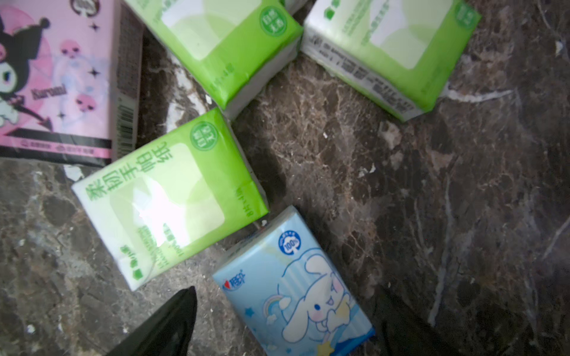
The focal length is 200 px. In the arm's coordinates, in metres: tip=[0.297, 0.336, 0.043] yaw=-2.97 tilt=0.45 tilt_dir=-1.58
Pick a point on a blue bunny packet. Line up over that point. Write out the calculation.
Blue bunny packet: pixel (296, 277)
Spot straight below the gripper: (283, 294)
Error right in the image ≈ 0.006 m
Error up in the image ≈ 0.007 m
Image right, in the arm's axes = (cos(yaw), sin(yaw)) = (cos(-2.97), sin(-2.97)) = (-0.985, -0.171)
Image up, in the arm's axes = (-sin(yaw), cos(yaw)) = (0.171, -0.985)
Move = error right · image right + error up · image up = 0.006 · (-0.985, -0.171) + 0.007 · (0.171, -0.985) = (-0.005, -0.008) m
Goal = tip + move = (0.297, 0.336) + (-0.005, -0.008) = (0.292, 0.328) m
Distance to move = √((-0.005)² + (-0.008)²) = 0.009 m
Lined up already (within 0.02 m)? 0.009 < 0.02, so yes
